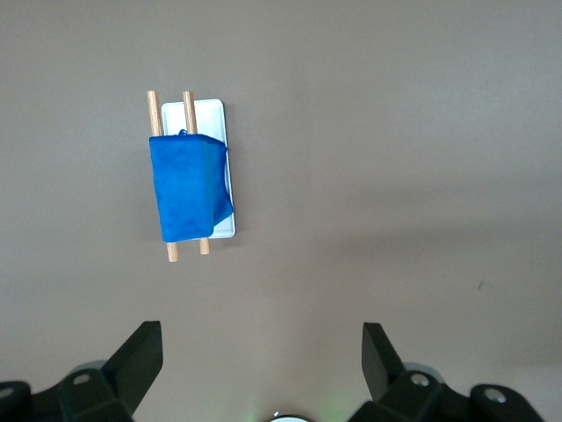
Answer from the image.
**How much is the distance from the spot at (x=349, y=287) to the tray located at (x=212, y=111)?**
Somewhere around 15.8in.

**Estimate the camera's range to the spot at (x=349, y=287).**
It's 25.0in away.

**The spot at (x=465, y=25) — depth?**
It's 21.8in away.

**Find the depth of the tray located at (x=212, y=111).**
Looks like 22.9in.

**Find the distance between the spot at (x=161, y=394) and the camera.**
I'd estimate 26.8in.

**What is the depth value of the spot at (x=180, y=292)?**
It's roughly 25.4in from the lens.

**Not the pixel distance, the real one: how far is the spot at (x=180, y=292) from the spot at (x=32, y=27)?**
Approximately 20.5in.

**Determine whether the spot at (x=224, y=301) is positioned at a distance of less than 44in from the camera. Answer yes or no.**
yes

